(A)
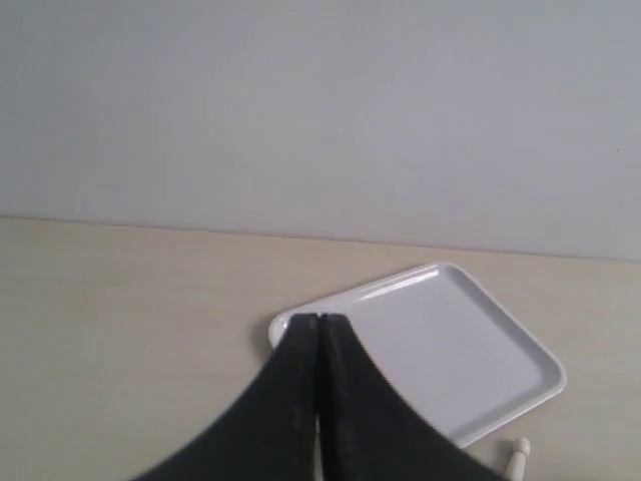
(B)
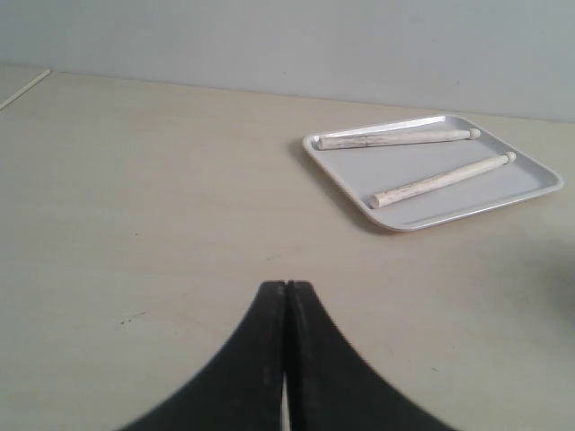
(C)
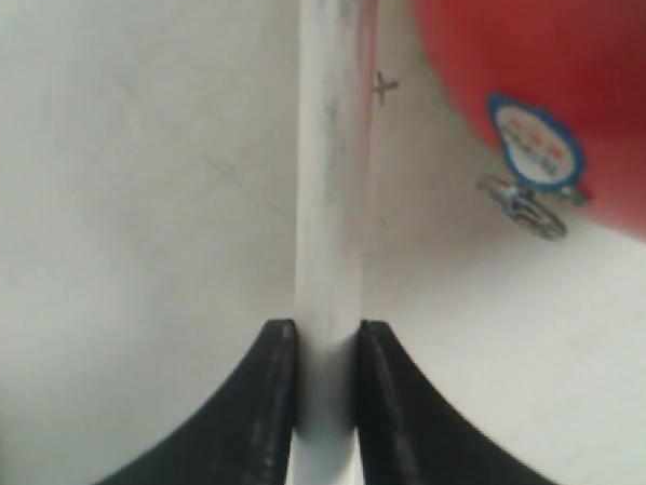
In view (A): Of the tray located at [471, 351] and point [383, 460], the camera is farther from the tray located at [471, 351].
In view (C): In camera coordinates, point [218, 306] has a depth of 15.4 centimeters.
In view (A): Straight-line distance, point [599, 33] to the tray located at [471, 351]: 34.0 centimeters.
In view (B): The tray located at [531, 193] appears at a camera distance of 47.9 centimeters.
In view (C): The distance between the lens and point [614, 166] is 7.8 centimeters.
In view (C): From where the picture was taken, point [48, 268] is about 15.0 centimeters away.
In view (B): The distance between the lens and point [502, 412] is 27.9 centimeters.
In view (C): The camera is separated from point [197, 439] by 7.3 centimeters.
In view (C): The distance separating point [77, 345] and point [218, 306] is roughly 4.1 centimeters.
